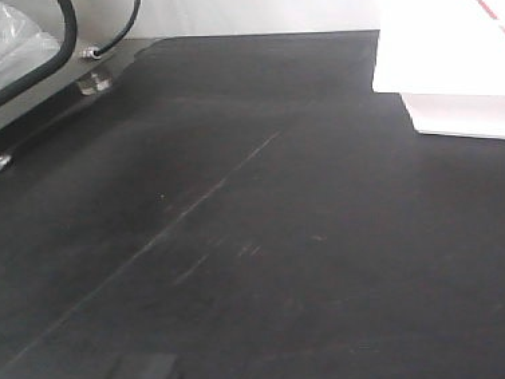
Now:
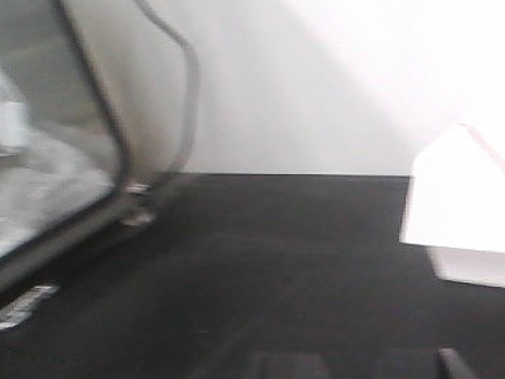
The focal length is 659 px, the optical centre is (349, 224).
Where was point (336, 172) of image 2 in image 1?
[306, 29]
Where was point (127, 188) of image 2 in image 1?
[76, 52]
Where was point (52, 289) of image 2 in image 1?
[5, 161]
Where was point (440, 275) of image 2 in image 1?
[416, 127]
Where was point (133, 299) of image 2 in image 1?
[91, 168]
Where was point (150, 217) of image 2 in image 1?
[107, 85]
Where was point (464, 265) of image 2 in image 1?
[440, 114]
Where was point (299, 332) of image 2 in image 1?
[267, 193]
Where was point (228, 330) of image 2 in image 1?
[192, 194]
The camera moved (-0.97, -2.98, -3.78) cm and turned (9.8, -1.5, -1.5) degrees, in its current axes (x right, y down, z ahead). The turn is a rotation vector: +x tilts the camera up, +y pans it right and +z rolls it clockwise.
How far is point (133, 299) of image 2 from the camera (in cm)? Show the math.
Same point in image 1: (91, 168)
Lens distortion: small
With the camera's turn undone = (91, 168) rotated by (-9.8, 1.5, 1.5) degrees = (111, 275)
Disparity in y = 275 - 299 = -24 px
Pixels from centre = 275 - 224 = 51 px
Depth = (focal length × move down - pixels from centre × move ahead) / disparity = (659 × (-2.98) - 51 × (-3.78)) / (-24) = (-1963.82 - (-192.78)) / (-24) = -1771.04 / (-24) = 73.8 cm
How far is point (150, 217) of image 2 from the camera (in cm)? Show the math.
Same point in image 1: (107, 85)
Lens distortion: small
With the camera's turn undone = (107, 85) rotated by (-9.8, 1.5, 1.5) degrees = (134, 195)
Disparity in y = 195 - 217 = -22 px
Pixels from centre = 195 - 224 = -29 px
Depth = (focal length × move down - pixels from centre × move ahead) / disparity = (659 × (-2.98) - (-29) × (-3.78)) / (-22) = (-1963.82 - 109.62) / (-22) = -2073.44 / (-22) = 94.2 cm
